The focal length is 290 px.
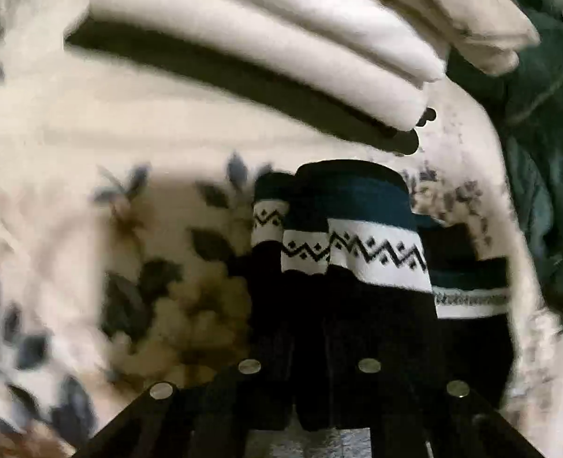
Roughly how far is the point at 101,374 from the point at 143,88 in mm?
174

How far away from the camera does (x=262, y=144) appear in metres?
0.193

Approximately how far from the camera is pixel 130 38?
14.6 centimetres

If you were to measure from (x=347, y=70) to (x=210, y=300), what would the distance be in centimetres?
16.1

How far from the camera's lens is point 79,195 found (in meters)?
0.133

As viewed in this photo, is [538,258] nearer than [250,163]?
No

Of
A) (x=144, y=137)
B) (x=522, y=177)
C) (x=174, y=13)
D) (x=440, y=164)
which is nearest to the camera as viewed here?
(x=174, y=13)

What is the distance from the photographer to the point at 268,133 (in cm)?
19.7

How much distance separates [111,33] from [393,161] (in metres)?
0.265

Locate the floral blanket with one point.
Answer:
(46,198)

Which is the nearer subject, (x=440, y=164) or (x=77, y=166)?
(x=77, y=166)

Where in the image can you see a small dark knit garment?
(350, 240)

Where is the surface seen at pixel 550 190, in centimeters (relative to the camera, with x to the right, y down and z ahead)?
(50.7, -7.8, 36.4)

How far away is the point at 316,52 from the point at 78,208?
0.163 meters

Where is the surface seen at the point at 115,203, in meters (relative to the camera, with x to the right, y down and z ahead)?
(-0.093, -0.015, 0.142)

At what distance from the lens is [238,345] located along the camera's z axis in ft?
0.505

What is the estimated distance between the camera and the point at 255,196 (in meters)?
0.173

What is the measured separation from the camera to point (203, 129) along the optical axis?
0.577 ft

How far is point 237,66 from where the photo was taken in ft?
0.568
